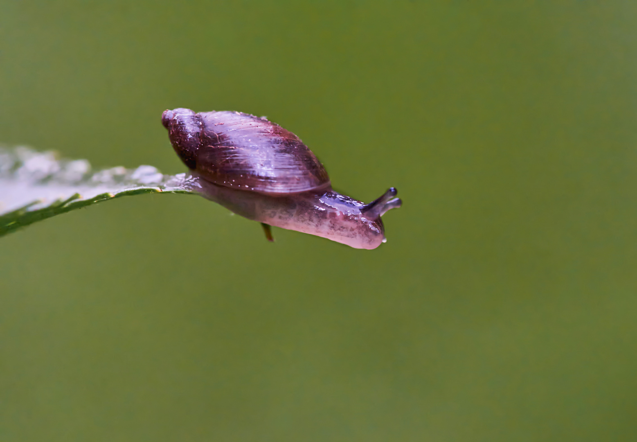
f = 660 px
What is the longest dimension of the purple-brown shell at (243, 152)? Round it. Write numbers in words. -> one centimetre
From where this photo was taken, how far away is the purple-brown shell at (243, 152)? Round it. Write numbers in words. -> four centimetres
